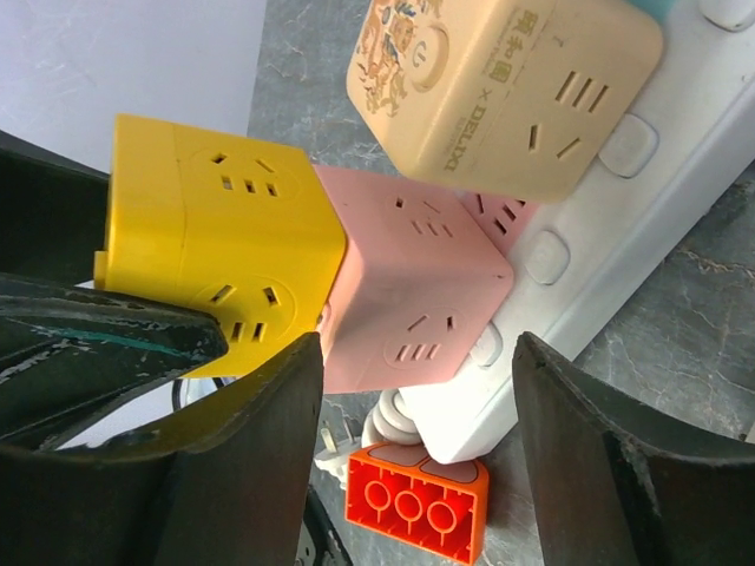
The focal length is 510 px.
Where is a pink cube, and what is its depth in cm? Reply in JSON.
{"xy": [424, 280], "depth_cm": 15.4}
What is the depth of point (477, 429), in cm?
19.6
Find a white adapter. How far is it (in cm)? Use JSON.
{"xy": [493, 83], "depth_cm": 11.3}
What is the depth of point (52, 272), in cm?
18.2
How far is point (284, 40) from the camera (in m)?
0.433
